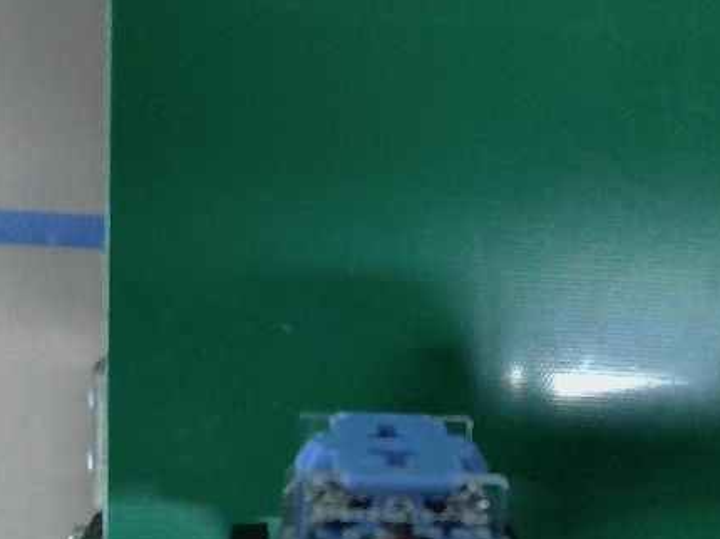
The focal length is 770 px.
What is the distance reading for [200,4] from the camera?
148mm

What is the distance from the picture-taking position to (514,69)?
15.5 centimetres

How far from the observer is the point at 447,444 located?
145 millimetres

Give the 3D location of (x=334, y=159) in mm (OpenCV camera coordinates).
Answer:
(-5, -22, 155)

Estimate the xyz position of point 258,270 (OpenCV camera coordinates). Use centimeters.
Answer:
(-2.1, 0.0, 15.7)

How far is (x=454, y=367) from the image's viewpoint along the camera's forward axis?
0.164 m

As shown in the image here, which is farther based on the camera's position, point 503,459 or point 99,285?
point 99,285

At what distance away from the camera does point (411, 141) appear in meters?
0.156

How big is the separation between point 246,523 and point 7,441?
0.108 metres

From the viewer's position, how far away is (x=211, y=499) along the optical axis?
0.165m

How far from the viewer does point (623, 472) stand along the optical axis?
17.1 cm

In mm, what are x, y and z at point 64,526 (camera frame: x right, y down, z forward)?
(-94, 82, 240)

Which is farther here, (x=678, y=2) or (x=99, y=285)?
(x=99, y=285)

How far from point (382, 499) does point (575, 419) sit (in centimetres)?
5.8

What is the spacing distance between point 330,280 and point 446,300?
24 millimetres

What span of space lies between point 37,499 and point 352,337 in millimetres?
139

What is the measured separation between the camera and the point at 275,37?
0.151m

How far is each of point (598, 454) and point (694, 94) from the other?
77 millimetres

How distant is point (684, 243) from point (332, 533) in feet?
0.309

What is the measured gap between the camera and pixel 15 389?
23.2cm
